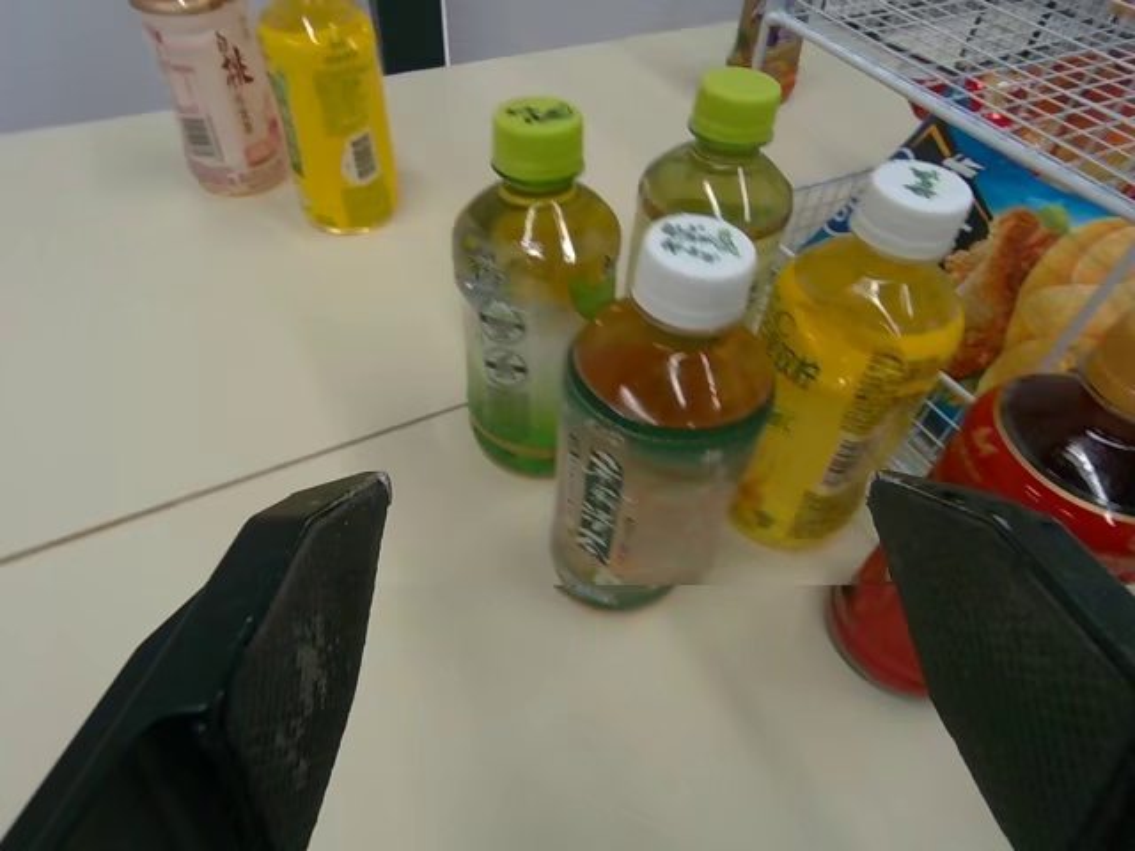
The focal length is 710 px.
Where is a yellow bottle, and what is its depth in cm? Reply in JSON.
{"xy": [321, 45], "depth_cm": 35.4}
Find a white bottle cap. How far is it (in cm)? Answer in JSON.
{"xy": [696, 270], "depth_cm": 17.3}
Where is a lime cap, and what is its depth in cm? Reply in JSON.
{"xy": [538, 132], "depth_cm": 21.6}
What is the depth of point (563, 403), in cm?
21.6
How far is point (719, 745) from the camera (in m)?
0.261
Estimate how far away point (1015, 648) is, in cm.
7.1
